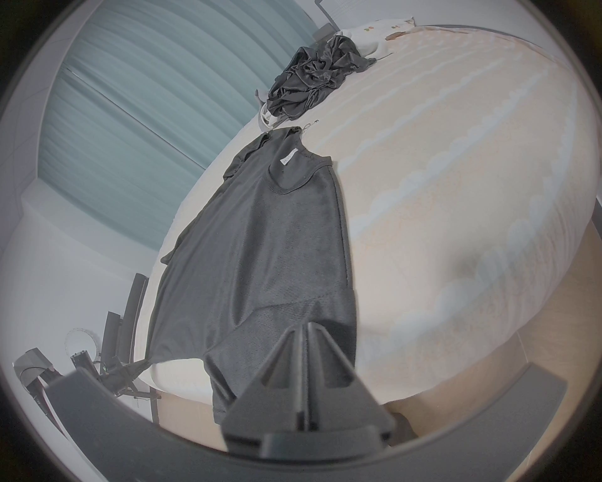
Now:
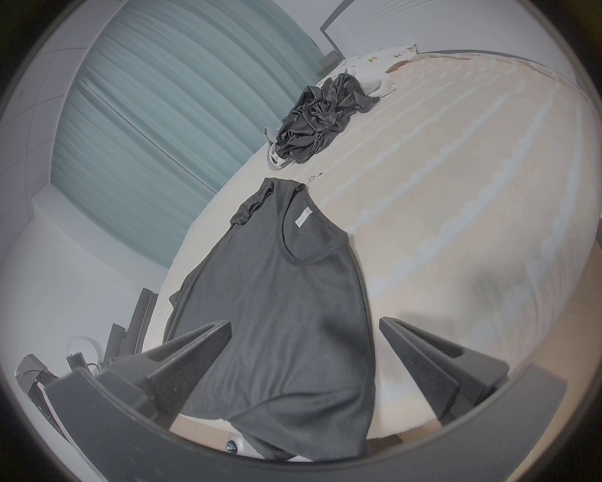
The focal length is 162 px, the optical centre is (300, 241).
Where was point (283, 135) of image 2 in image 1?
[275, 92]
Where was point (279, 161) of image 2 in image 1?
[271, 120]
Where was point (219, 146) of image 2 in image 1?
[208, 121]
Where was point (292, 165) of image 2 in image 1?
[284, 123]
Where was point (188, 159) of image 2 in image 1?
[176, 136]
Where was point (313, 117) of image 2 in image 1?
[307, 75]
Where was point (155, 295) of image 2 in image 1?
[147, 278]
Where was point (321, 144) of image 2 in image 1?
[315, 99]
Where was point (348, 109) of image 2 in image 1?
[343, 69]
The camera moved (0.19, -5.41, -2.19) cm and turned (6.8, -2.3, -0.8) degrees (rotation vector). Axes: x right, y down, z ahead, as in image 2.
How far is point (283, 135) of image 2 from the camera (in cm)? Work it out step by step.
In image 1: (275, 92)
Lens distortion: too large to triangulate
Depth ≈ 37.9 cm
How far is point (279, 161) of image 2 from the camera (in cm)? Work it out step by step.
In image 1: (271, 120)
Lens distortion: too large to triangulate
Depth ≈ 44.8 cm
